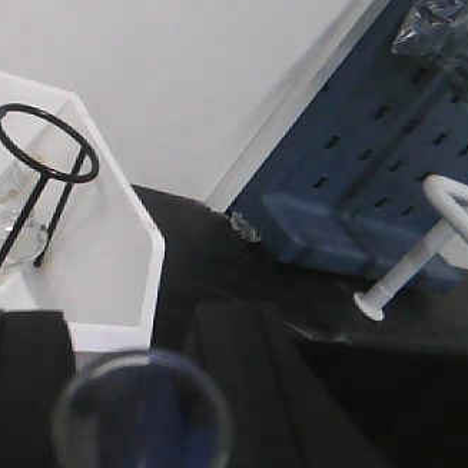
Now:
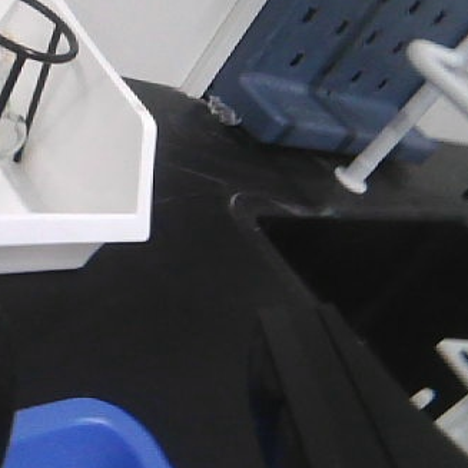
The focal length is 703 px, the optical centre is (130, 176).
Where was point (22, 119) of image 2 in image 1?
[44, 228]
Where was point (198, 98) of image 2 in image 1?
[221, 212]
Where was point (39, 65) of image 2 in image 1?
[62, 183]
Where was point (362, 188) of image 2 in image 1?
[380, 315]
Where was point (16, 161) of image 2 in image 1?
[36, 265]
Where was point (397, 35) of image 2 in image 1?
[421, 165]
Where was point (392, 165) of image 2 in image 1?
[414, 293]
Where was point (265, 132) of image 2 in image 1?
[283, 252]
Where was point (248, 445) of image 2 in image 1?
out of view
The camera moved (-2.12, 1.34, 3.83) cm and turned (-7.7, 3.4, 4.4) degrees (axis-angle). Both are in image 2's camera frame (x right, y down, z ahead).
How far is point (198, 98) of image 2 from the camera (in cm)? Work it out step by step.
In image 1: (221, 212)
Lens distortion: small
Without the rotation = (221, 212) rotated by (7.7, -3.4, -4.4) degrees = (178, 112)
Disparity in x = 178 − 198 = -20 px
Pixels from centre = 178 − 130 = 48 px
Depth = (focal length × move right − pixels from centre × move ahead) ÷ disparity = (703 × (-2.12) − 48 × 3.83) ÷ (-20) = (-1490.36 − 183.84) ÷ (-20) = -1674.2 ÷ (-20) = 83.7 cm
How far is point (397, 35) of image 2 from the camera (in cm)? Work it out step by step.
In image 1: (421, 165)
Lens distortion: small
Without the rotation = (421, 165) rotated by (7.7, -3.4, -4.4) degrees = (371, 50)
Disparity in x = 371 − 397 = -26 px
Pixels from centre = 371 − 130 = 241 px
Depth = (focal length × move right − pixels from centre × move ahead) ÷ disparity = (703 × (-2.12) − 241 × 3.83) ÷ (-26) = (-1490.36 − 923.03) ÷ (-26) = -2413.39 ÷ (-26) = 92.8 cm
